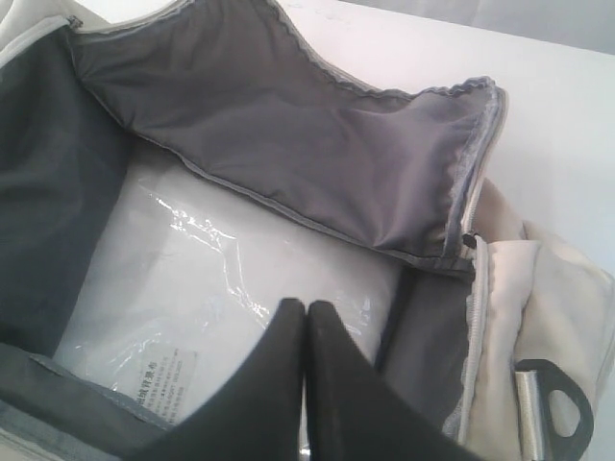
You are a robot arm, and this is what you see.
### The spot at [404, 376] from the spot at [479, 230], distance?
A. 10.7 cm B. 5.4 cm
A.

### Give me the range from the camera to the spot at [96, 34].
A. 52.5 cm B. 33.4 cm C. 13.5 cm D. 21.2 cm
B.

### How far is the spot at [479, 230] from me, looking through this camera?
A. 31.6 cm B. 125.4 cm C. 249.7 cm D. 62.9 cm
A.

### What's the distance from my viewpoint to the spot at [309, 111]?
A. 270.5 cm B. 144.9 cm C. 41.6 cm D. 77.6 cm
C.

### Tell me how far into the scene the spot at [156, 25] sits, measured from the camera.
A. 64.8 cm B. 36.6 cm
B.

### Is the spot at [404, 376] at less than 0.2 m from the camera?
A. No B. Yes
A.

